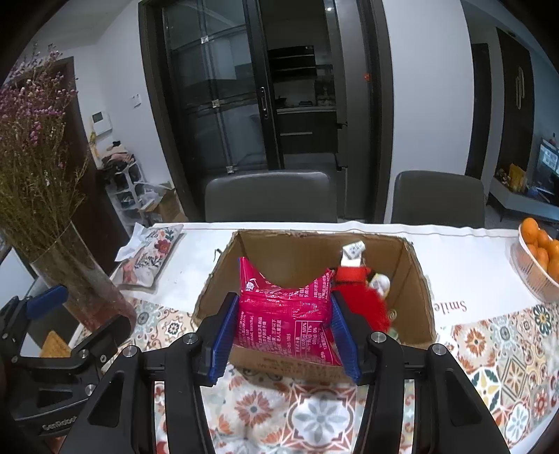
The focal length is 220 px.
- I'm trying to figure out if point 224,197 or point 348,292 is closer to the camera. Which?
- Should be point 348,292.
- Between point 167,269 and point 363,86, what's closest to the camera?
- Point 167,269, by the look of it.
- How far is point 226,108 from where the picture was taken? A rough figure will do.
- Roughly 1.21 meters from the viewpoint.
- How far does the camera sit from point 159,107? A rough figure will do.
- It's about 1.12 meters away.
